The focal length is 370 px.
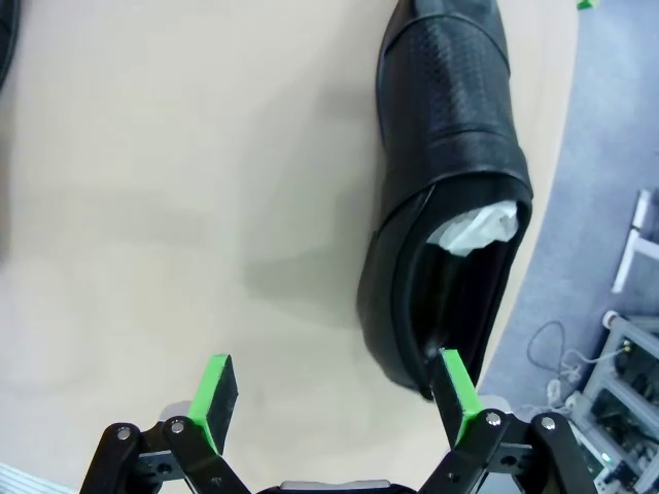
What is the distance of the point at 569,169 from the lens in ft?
4.089

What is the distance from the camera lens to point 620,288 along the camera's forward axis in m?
1.488

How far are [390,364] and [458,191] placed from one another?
0.102 meters

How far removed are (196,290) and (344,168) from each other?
13.0 centimetres

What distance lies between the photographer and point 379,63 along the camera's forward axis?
0.211 metres

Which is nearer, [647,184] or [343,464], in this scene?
[343,464]

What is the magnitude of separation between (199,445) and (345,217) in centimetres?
18.3

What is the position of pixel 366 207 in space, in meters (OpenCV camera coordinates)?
(0.025, -0.031, 0.245)

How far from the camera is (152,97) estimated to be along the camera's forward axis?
0.202 meters

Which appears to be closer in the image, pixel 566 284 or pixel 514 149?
pixel 514 149

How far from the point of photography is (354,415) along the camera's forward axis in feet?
0.983

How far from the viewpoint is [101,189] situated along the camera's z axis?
21.4cm

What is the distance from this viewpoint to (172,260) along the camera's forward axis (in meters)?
0.237

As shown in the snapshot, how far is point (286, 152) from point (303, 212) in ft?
0.131

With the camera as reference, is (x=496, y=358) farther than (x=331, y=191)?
Yes

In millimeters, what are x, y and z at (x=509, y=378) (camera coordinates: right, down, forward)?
(826, 566, 1509)

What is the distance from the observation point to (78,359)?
0.814 ft

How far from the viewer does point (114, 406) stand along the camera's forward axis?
10.47 inches

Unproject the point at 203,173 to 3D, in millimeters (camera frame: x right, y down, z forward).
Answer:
(-79, -51, 222)

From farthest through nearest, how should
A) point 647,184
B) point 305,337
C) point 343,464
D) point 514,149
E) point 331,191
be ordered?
point 647,184 → point 343,464 → point 305,337 → point 331,191 → point 514,149

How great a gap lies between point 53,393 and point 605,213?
187.8 cm

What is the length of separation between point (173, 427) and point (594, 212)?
1.744 meters

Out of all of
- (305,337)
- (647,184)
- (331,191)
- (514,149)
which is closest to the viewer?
(514,149)
